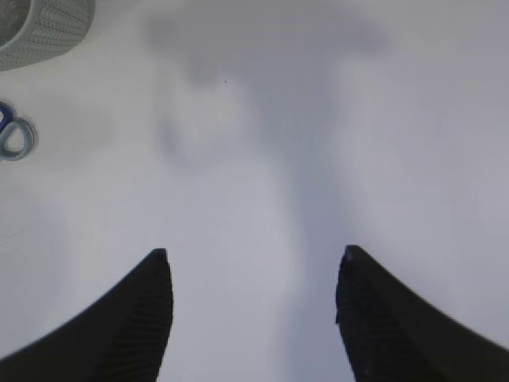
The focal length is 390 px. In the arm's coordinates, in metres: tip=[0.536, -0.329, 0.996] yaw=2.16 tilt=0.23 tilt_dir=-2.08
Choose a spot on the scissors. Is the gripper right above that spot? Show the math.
Scissors: pixel (9, 123)
Where the gripper would land: (272, 154)
Error right in the picture ≈ -0.211 m
Error up in the picture ≈ 0.023 m
Picture right, in the arm's axes = (cos(yaw), sin(yaw)) = (cos(2.16), sin(2.16)) = (-0.556, 0.831)
Picture up, in the arm's axes = (-sin(yaw), cos(yaw)) = (-0.831, -0.556)
Move = error right * picture right + error up * picture up = -0.211 * (-0.556, 0.831) + 0.023 * (-0.831, -0.556) = (0.098, -0.188) m
Goal = tip + move = (0.536, -0.329) + (0.098, -0.188) = (0.634, -0.517) m
Distance to move = sqrt(0.098^2 + (-0.188)^2) = 0.212 m
Lined up (within 0.02 m)? 0.212 >= 0.02, so no
